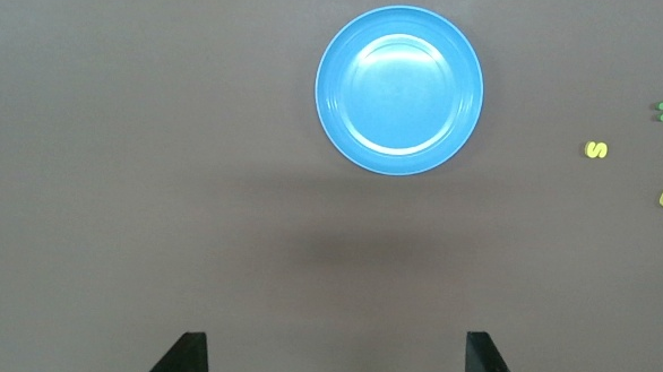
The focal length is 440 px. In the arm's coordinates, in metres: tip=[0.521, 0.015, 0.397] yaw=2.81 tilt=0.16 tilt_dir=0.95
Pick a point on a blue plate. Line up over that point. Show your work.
Blue plate: at (398, 75)
Spot straight below the gripper: (371, 148)
Offset right in the picture ≈ 0.034 m
Offset up in the picture ≈ 0.088 m
Picture right, in the arm's axes = (cos(yaw), sin(yaw)) = (cos(2.81), sin(2.81)) = (-0.946, 0.326)
Picture up, in the arm's axes = (-sin(yaw), cos(yaw)) = (-0.326, -0.946)
Move = offset right × picture right + offset up × picture up = 0.034 × (-0.946, 0.326) + 0.088 × (-0.326, -0.946) = (-0.061, -0.072) m
New position = tip + move = (0.521, 0.015) + (-0.061, -0.072) = (0.460, -0.057) m
Distance to move = √((-0.061)² + (-0.072)²) = 0.094 m
Lined up to begin with (within 0.02 m)? 0.094 ≥ 0.02, so no
